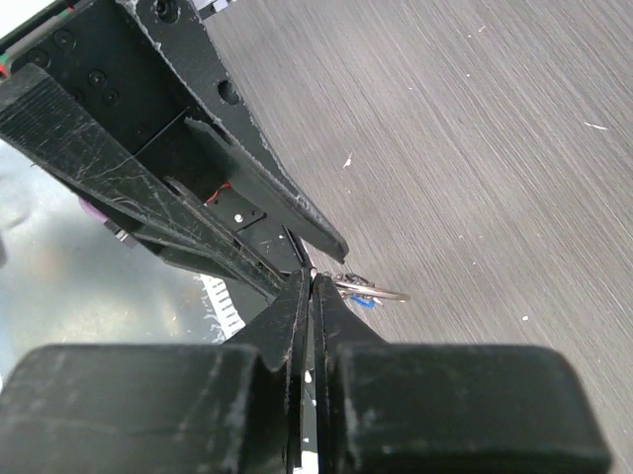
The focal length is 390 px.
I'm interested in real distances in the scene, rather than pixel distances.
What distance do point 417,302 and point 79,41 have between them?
1.337ft

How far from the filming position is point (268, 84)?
544 millimetres

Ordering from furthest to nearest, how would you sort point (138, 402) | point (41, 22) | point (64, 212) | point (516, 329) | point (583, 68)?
point (64, 212) → point (583, 68) → point (516, 329) → point (41, 22) → point (138, 402)

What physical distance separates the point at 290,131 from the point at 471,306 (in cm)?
31.8

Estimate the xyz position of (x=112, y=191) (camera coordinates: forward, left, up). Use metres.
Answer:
(0.125, 0.067, 0.015)

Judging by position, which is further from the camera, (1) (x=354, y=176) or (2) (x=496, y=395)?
(1) (x=354, y=176)

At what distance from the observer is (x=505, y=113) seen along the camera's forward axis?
0.470 m

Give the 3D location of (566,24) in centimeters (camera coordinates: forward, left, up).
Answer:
(47.4, -30.7, 26.3)

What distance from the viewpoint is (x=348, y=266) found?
1.563 feet

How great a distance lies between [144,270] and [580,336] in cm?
53.6

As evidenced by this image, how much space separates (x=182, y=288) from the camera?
0.513 metres

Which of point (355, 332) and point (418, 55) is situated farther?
point (418, 55)

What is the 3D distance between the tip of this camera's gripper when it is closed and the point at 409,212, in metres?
0.346

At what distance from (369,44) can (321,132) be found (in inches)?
5.47

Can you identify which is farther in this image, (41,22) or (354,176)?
(354,176)

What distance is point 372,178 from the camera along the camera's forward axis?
48.9cm

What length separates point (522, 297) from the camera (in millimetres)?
430

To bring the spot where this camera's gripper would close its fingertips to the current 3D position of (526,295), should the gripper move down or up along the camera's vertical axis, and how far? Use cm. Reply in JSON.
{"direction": "down", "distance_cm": 4.8}

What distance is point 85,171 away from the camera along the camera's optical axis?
0.120 metres

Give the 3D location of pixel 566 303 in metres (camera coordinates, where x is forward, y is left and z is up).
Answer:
(0.420, -0.272, -0.074)

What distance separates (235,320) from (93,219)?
269mm

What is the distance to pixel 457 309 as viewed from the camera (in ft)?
1.451

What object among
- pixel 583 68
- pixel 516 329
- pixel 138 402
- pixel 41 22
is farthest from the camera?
pixel 583 68

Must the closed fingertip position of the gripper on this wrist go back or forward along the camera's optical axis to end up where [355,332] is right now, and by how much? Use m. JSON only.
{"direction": "back", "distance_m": 0.062}

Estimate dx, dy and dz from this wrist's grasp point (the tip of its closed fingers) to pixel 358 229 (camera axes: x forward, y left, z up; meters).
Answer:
(0.332, -0.053, 0.027)

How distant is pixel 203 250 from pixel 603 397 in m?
0.454

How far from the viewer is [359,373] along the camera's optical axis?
34 mm
